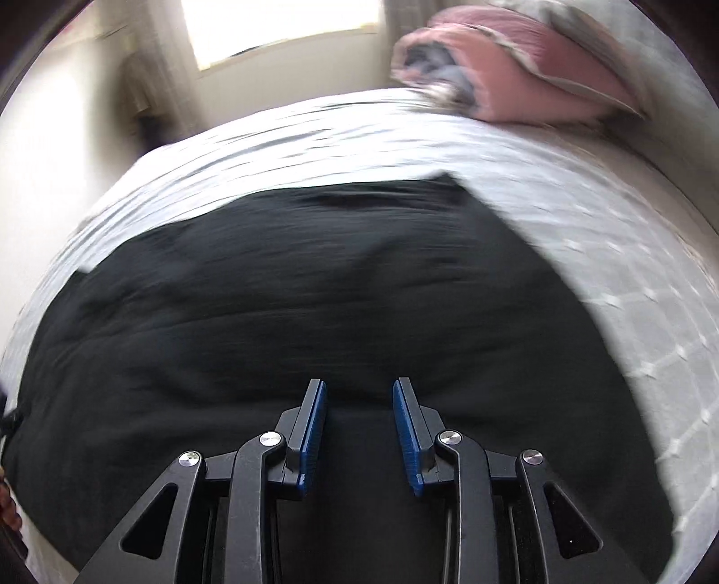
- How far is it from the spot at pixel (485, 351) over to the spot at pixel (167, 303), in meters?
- 0.210 m.
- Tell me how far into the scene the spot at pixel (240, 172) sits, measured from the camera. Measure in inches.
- 16.2 in.
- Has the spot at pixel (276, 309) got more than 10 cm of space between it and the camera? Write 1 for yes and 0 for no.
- 1
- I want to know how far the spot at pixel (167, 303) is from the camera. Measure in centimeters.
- 16.5 cm.
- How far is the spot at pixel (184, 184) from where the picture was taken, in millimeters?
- 447 mm.
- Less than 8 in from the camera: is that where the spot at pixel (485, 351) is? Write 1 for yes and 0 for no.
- 1
